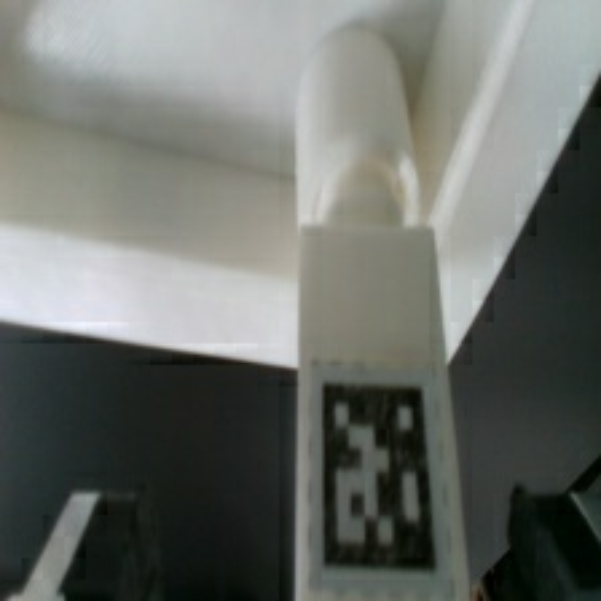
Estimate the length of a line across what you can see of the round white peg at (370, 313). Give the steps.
Real size ≈ 2.9 cm
Endpoints: (301, 313), (438, 313)
Size in pixels = 438 - 301 = 137 px
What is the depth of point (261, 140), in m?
0.133
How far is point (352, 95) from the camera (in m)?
0.107
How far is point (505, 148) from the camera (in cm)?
10.5
